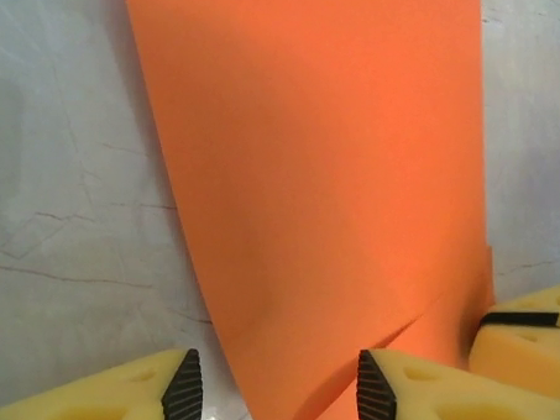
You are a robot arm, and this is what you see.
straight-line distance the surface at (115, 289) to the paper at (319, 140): 5.3 centimetres
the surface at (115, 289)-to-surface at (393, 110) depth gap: 3.3 centimetres
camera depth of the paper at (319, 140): 10.8 centimetres
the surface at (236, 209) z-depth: 9.9 centimetres
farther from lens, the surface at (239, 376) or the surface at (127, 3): the surface at (239, 376)
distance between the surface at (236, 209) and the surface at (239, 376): 3.6 centimetres
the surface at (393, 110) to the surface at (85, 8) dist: 7.5 centimetres
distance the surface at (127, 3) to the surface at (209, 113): 2.4 centimetres
